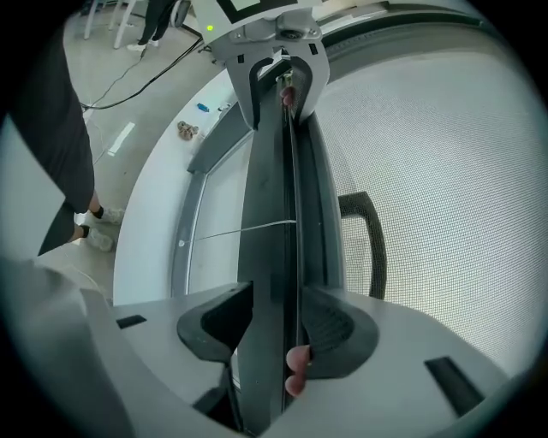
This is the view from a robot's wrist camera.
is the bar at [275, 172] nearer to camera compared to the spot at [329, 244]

No.

